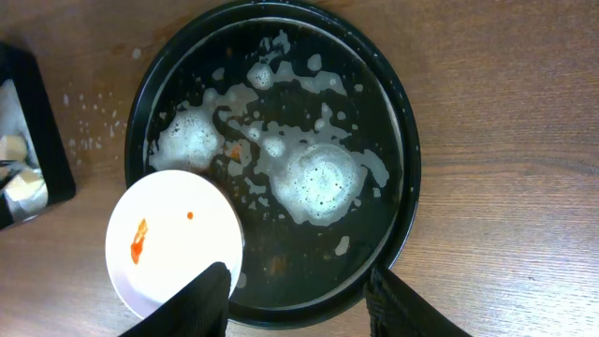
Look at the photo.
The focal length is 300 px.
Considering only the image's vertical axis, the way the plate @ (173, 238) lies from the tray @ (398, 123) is down.
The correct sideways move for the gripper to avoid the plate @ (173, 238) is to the right.
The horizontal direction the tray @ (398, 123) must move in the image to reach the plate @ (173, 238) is left.
